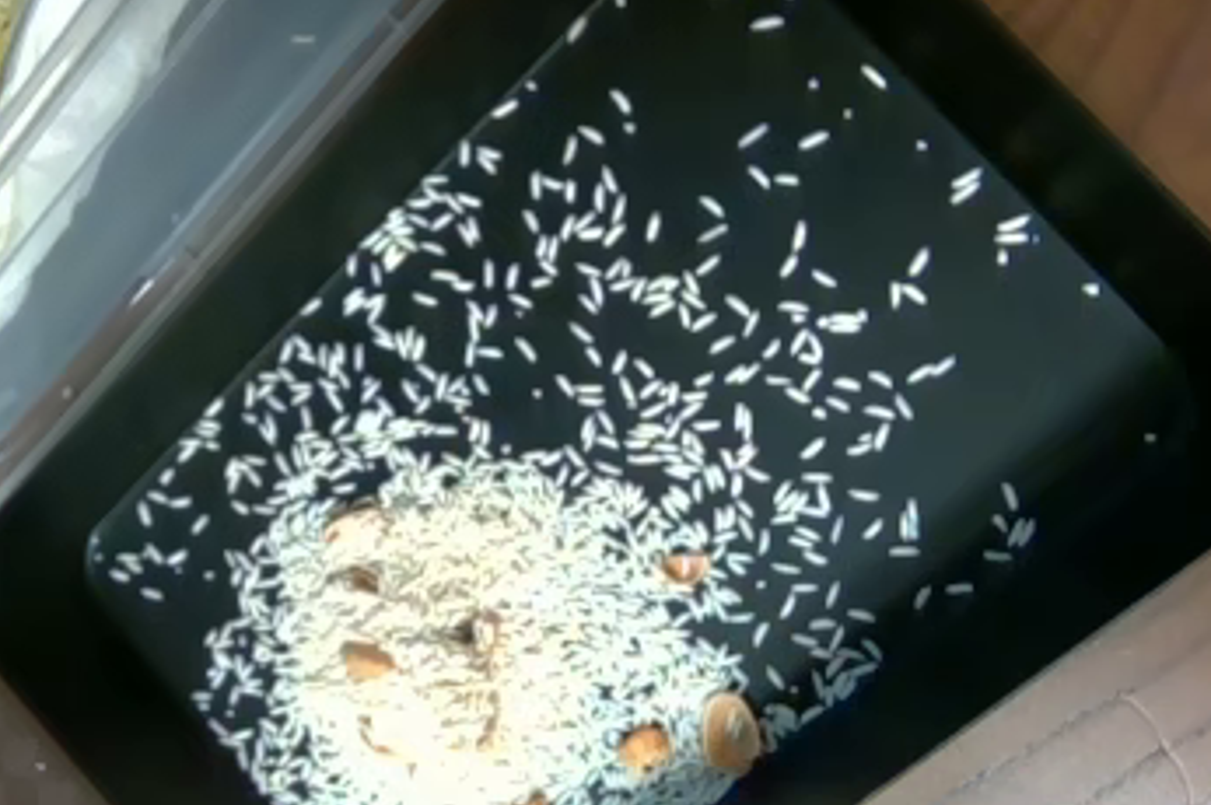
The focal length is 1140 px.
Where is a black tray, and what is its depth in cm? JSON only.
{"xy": [1202, 383], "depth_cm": 24.5}
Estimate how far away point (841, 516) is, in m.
0.27
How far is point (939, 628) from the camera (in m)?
0.27
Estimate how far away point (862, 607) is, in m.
0.27
